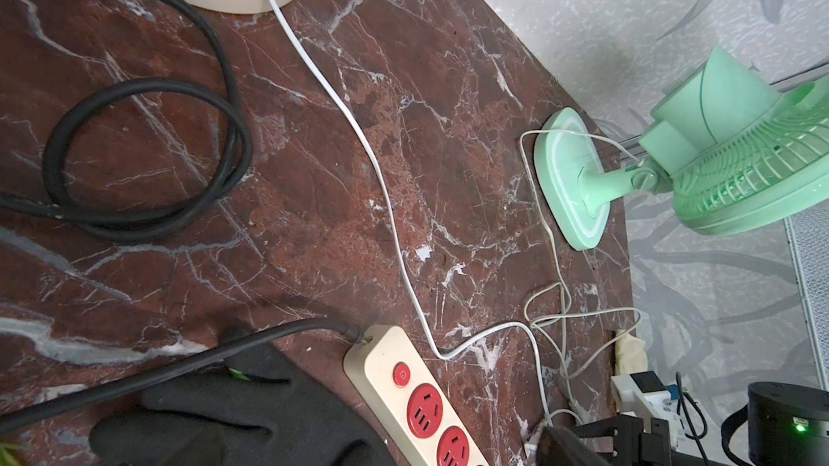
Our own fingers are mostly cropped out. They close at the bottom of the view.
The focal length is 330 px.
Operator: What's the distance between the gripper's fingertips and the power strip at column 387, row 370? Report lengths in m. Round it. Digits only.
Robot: 0.15
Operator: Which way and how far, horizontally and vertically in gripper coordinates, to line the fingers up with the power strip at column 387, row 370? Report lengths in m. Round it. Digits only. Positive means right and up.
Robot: 0.01, -0.09
